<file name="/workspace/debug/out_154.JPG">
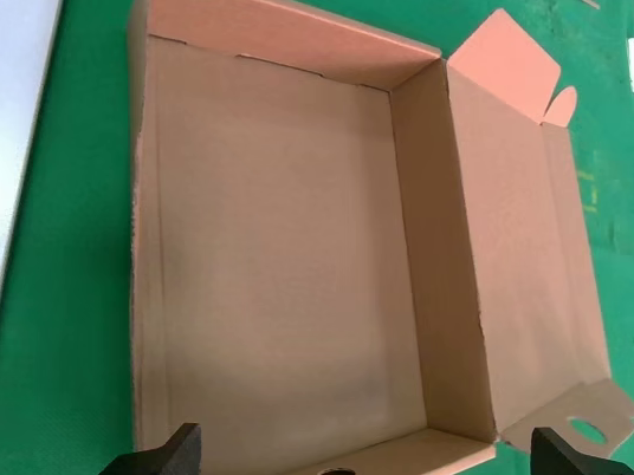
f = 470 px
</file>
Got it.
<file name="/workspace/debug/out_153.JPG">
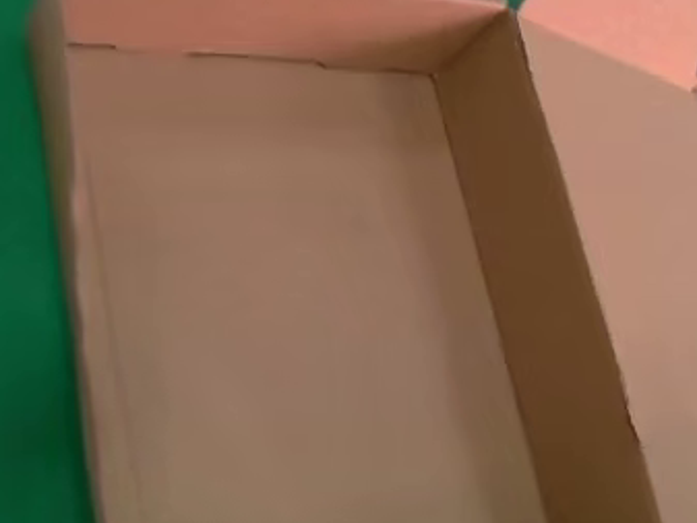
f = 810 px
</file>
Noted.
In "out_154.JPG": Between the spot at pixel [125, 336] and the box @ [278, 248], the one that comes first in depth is the spot at pixel [125, 336].
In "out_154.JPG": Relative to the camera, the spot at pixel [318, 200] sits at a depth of 27.9 centimetres.
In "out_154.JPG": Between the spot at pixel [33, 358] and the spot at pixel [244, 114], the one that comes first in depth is the spot at pixel [33, 358].
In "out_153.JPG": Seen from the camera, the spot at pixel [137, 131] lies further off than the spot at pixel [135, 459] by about 3.8 centimetres.
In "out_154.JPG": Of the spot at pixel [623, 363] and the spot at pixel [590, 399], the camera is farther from the spot at pixel [623, 363].
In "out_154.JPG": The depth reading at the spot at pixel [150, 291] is 22.0 centimetres.
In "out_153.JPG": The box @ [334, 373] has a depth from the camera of 29.0 centimetres.
